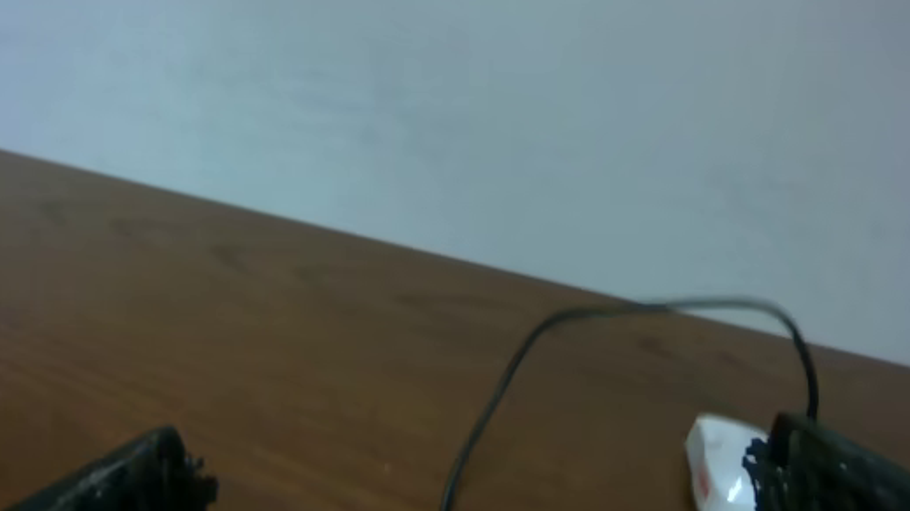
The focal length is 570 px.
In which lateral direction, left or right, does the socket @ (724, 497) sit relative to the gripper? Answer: Right
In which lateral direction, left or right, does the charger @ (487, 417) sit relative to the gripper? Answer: Right
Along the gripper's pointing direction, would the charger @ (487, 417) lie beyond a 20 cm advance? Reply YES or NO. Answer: YES
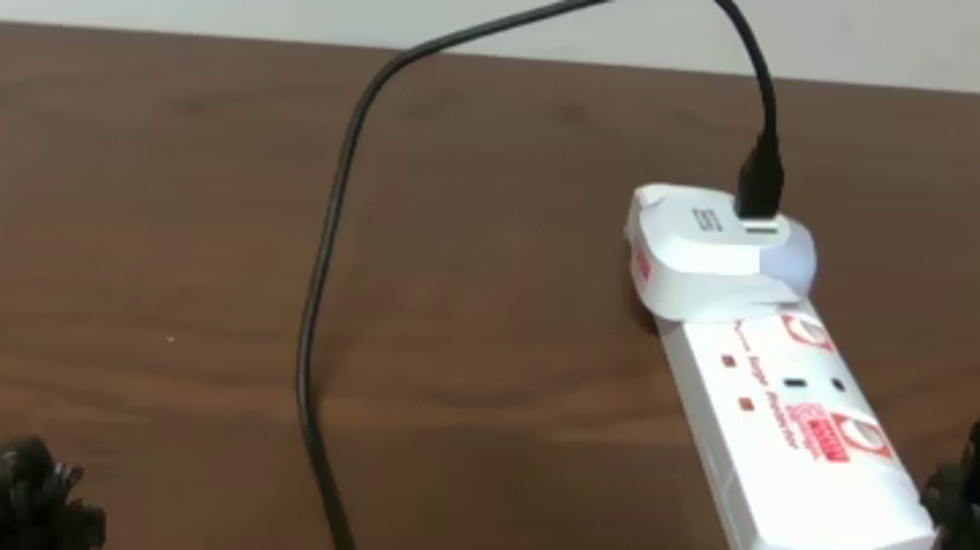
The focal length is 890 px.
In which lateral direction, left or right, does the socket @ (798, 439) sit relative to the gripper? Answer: Right
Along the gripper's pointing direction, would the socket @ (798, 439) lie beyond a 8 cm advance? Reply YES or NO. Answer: YES
